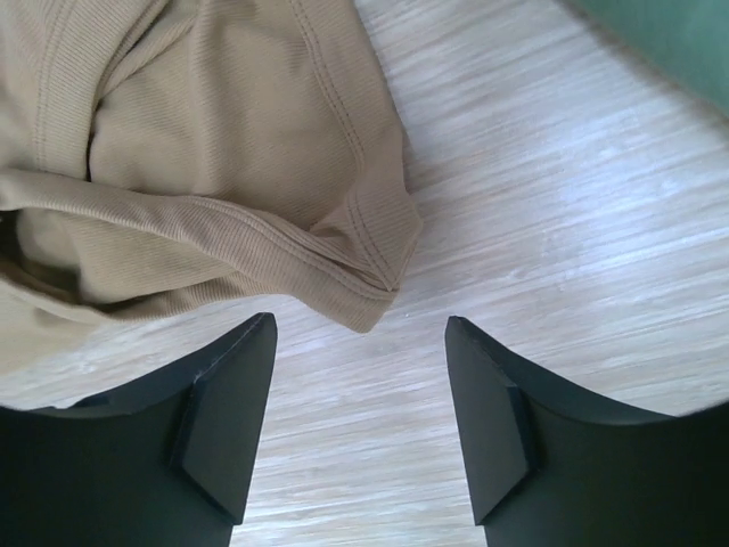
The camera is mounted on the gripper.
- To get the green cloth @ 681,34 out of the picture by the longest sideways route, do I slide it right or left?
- left
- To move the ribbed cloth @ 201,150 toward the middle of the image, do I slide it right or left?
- right
